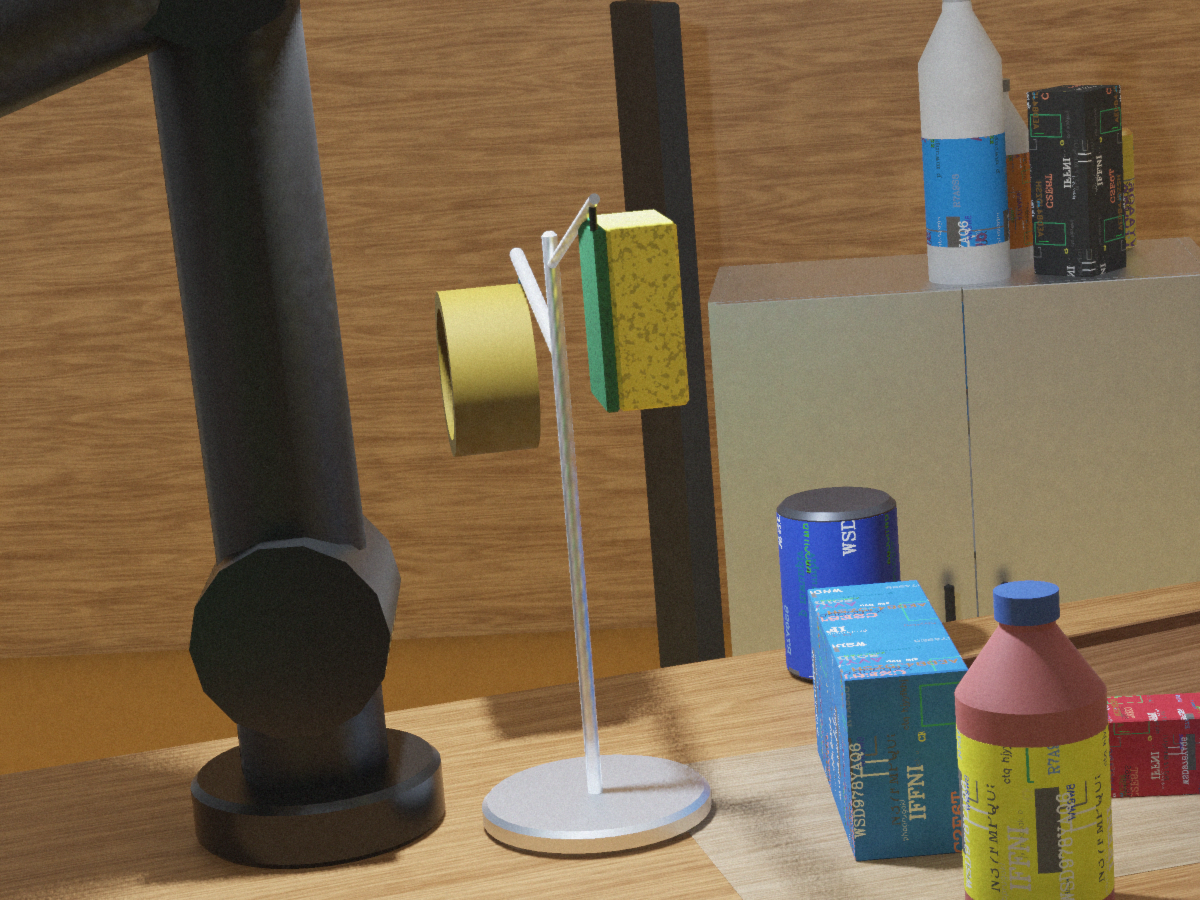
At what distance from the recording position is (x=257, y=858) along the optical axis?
4.438ft

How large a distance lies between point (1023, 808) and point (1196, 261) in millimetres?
1698

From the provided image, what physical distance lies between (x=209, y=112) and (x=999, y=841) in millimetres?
527

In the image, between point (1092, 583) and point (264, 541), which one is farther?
point (1092, 583)

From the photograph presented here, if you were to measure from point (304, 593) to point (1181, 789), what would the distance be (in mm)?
471

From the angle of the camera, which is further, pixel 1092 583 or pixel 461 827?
pixel 1092 583

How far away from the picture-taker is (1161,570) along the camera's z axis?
9.042 feet

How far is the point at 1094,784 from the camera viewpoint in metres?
1.178

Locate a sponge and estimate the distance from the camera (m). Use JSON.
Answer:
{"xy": [634, 311], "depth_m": 1.176}

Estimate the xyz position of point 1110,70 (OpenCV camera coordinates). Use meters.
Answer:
(0.779, -0.579, 3.931)

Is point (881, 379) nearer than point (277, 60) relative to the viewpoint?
No

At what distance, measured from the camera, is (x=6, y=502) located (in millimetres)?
4254

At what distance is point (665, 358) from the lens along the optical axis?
118.2 cm

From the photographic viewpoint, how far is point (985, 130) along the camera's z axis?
270.8 centimetres

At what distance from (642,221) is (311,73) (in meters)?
2.948

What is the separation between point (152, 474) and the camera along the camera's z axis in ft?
13.842

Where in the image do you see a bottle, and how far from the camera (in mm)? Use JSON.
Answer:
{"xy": [1034, 759], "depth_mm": 1166}

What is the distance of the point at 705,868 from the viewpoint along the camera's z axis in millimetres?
1308

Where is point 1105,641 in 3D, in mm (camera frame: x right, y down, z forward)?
(317, 120, 1614)
